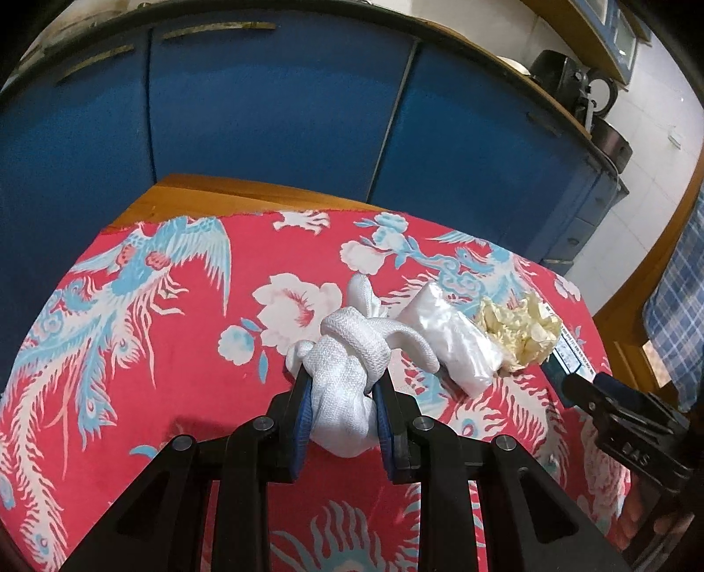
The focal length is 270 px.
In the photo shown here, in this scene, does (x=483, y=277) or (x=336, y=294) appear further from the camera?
(x=483, y=277)

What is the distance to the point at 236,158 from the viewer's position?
0.352m

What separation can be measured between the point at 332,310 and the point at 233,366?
73 millimetres

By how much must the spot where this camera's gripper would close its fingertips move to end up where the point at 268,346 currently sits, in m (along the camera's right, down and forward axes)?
(-0.045, -0.009, 0.021)

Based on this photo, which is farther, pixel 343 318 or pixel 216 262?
pixel 216 262

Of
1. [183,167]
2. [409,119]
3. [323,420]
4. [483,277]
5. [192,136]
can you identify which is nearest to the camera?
[323,420]

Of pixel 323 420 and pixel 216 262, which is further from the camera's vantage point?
pixel 216 262

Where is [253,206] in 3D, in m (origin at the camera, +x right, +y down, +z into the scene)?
(-0.088, -0.090, 0.237)

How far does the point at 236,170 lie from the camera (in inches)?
14.52

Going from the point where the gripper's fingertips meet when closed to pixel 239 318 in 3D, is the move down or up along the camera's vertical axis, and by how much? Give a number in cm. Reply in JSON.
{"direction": "up", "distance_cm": 2.4}

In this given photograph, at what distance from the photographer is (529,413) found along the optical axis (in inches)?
5.99

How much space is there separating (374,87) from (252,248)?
327 millimetres

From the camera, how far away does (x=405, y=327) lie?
11.8 cm

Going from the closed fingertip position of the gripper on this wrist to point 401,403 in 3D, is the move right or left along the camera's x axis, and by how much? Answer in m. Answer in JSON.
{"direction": "right", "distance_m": 0.019}

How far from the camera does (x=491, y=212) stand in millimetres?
609

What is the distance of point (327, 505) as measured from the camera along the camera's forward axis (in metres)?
0.103

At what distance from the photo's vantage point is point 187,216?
0.213m

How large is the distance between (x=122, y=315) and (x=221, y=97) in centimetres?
31.9

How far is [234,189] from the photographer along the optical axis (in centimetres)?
25.3

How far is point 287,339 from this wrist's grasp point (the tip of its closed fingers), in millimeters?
46

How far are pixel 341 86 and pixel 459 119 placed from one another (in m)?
0.229

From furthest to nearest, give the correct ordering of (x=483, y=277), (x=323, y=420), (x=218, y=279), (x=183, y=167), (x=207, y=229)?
1. (x=183, y=167)
2. (x=483, y=277)
3. (x=207, y=229)
4. (x=218, y=279)
5. (x=323, y=420)

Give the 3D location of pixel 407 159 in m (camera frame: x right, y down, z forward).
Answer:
(0.111, -0.259, 0.440)

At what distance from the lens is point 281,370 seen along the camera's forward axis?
145mm

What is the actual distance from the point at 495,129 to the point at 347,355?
0.565 m

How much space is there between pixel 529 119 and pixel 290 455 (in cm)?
68.5

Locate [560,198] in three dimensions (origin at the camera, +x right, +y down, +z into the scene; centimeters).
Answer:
(68.7, -32.9, 62.3)
